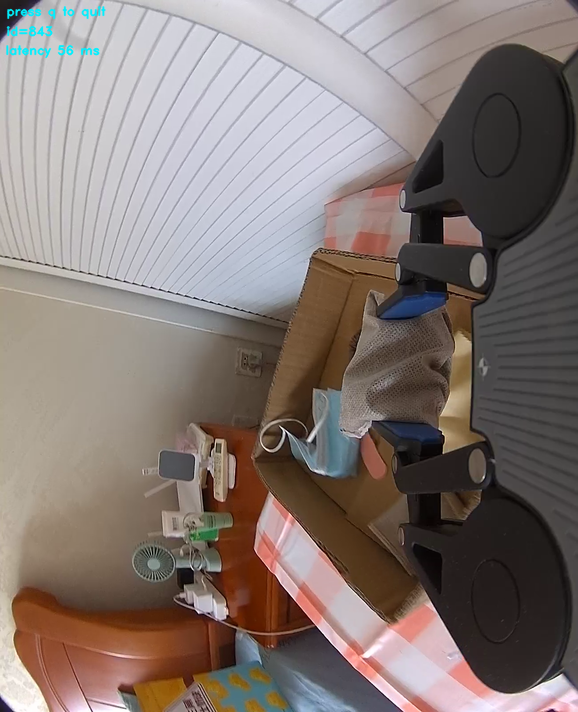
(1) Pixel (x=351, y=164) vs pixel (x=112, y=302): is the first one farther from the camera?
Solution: no
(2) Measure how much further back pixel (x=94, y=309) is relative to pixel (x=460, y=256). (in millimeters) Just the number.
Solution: 690
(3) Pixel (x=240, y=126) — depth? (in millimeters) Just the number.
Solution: 297
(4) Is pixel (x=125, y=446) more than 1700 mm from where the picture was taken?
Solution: no
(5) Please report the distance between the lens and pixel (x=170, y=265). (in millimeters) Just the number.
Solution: 668
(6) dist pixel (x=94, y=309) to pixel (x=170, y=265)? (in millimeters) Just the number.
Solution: 288
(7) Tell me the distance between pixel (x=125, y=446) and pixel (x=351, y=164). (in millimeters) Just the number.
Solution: 823
